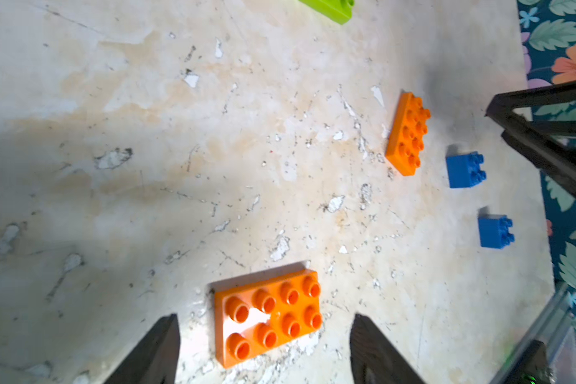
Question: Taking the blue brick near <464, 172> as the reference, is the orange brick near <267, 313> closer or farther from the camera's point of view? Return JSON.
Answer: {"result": "closer"}

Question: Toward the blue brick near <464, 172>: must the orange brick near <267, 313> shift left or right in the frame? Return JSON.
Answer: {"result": "right"}

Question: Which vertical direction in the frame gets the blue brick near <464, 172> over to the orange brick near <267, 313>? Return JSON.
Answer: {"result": "down"}

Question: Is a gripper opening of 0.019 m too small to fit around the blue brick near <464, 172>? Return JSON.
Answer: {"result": true}

